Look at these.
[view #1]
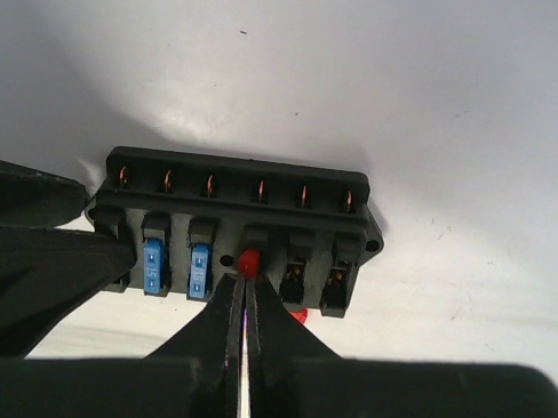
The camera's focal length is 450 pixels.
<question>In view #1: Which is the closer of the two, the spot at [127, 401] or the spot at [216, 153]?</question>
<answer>the spot at [127, 401]</answer>
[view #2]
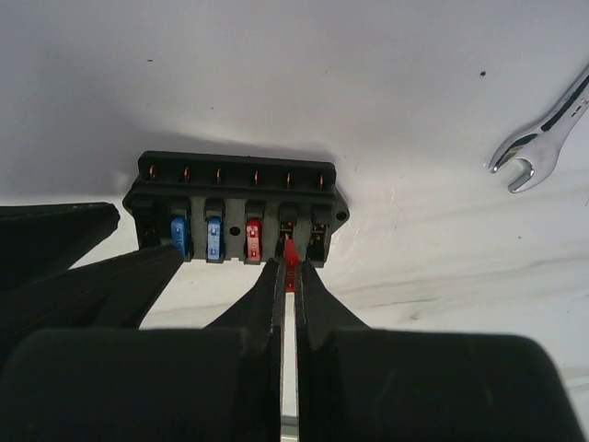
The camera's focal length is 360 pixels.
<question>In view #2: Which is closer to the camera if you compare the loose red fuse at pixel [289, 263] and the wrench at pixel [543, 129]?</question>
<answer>the loose red fuse</answer>
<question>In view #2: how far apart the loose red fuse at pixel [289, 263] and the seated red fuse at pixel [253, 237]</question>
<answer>31 millimeters</answer>
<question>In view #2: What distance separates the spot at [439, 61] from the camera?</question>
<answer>159 millimeters</answer>
